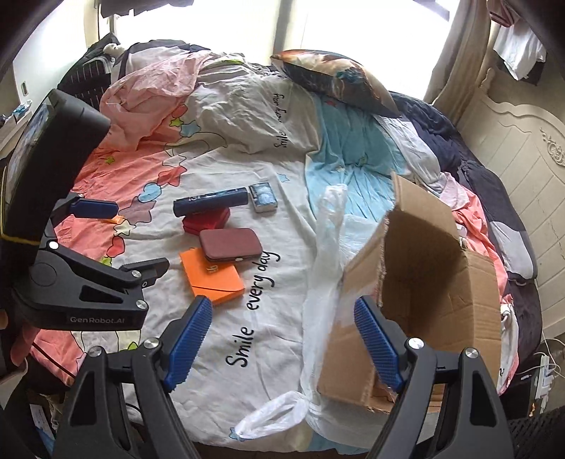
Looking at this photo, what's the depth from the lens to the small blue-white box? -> 42.6cm.
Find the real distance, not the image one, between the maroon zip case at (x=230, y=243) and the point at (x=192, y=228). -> 8.5cm.
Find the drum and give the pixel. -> No drum in view.
